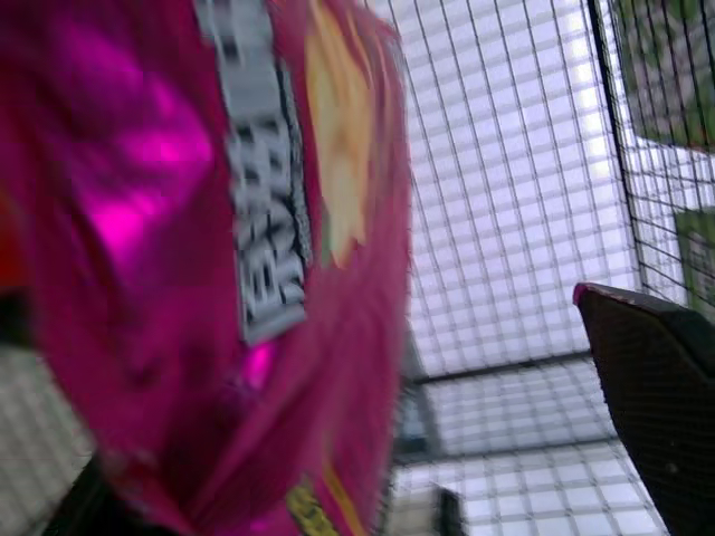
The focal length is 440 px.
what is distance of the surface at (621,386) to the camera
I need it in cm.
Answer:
8.0 centimeters or so.
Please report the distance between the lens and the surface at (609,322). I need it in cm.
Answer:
That's 8.6 centimeters.
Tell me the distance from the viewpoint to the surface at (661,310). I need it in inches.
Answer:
Estimated at 2.8 inches.
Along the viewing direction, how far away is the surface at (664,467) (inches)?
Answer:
Roughly 2.7 inches from the viewpoint.
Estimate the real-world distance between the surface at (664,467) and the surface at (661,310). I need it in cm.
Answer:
About 2.5 centimeters, straight-line.
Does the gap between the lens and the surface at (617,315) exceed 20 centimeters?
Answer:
No.
